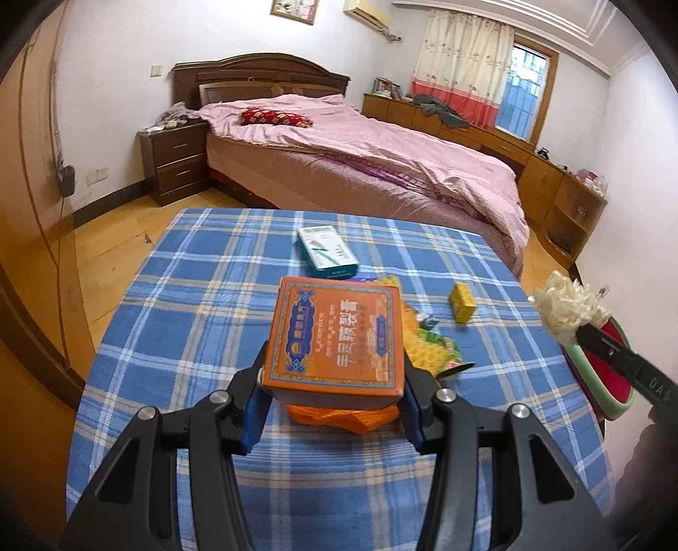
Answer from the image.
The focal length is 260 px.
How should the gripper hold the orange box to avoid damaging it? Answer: Gently by its sides, without crushing it.
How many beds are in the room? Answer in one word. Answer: One
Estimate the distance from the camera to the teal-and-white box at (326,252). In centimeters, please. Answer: 30.0 cm
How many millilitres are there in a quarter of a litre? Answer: 250 millilitres
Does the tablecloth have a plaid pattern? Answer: Yes, it does.
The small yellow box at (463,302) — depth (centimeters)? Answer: 26.5 cm
